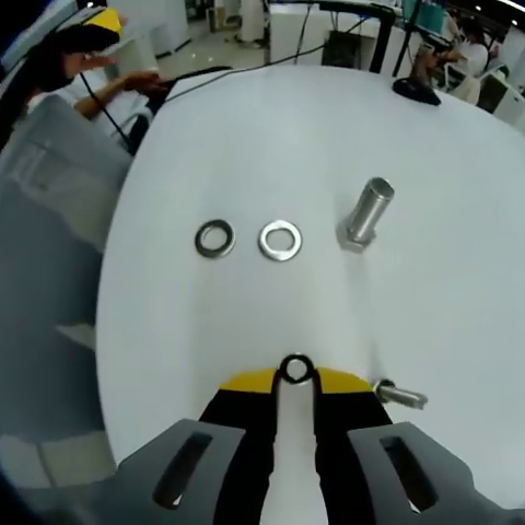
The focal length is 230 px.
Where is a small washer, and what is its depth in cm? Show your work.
Pixel: (279, 256)
Endpoints: (258, 240), (301, 240)
Apparent size = 301 - 258 = 43 px
True size: about 3.4 cm
Distance = focal length * true size / apparent size = 230 * 3.4 / 43 = 18.2 cm
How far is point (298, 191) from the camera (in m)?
0.20
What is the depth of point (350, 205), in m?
0.20
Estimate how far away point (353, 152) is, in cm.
22.9
